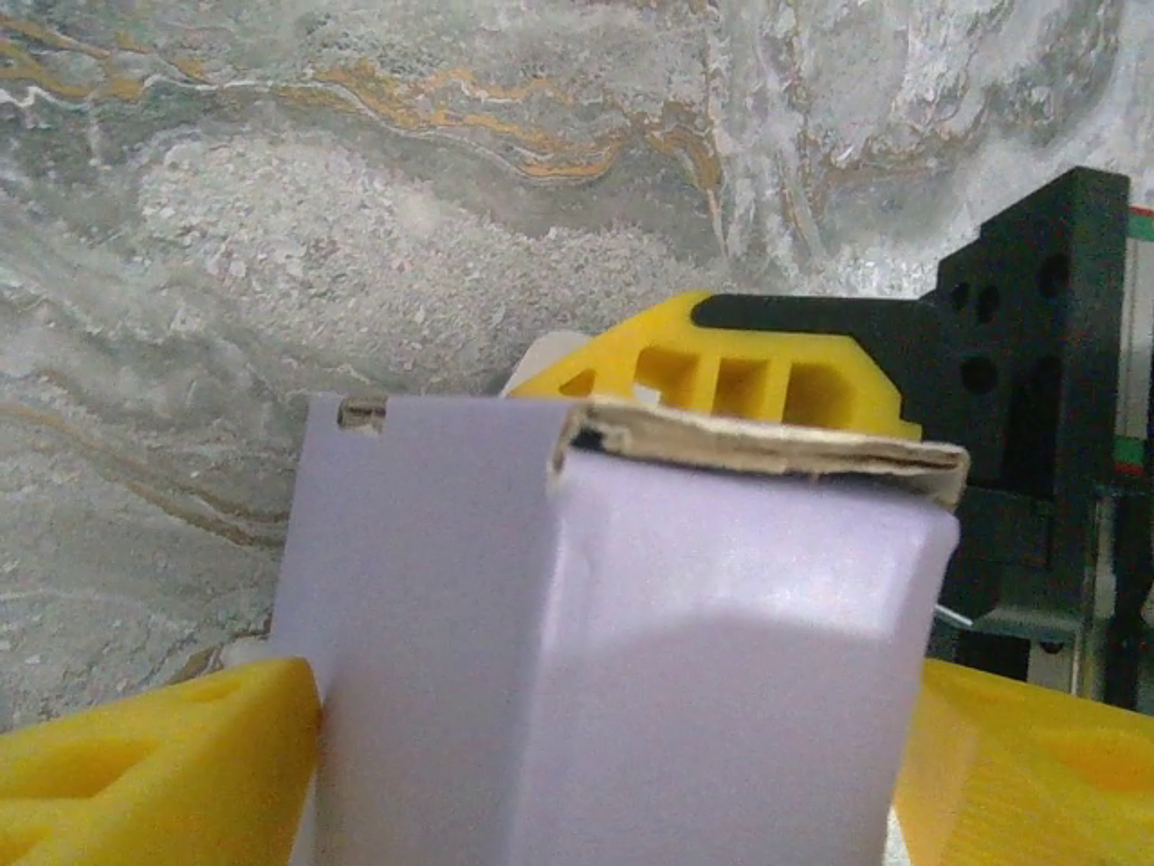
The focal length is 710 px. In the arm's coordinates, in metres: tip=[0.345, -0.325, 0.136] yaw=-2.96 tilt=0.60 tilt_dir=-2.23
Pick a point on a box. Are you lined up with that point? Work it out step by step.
Box: pixel (613, 632)
Where the gripper would land if lowered vertically: (595, 700)
Error right in the image: about -0.014 m (as if seen from straight overhead; perspective puts the point's pixel right of the landing spot)
Error up in the image: about 0.021 m
Image right, in the arm's axes = (cos(yaw), sin(yaw)) = (cos(-2.96), sin(-2.96)) = (-0.984, -0.181)
Image up, in the arm's axes = (-sin(yaw), cos(yaw)) = (0.181, -0.984)
Move = error right * image right + error up * image up = -0.014 * (-0.984, -0.181) + 0.021 * (0.181, -0.984) = (0.018, -0.018) m
Target = tip + move = (0.345, -0.325) + (0.018, -0.018) = (0.363, -0.343) m
Distance to move = sqrt(0.018^2 + (-0.018)^2) = 0.025 m
Lined up (within 0.02 m)? 0.025 >= 0.02, so no
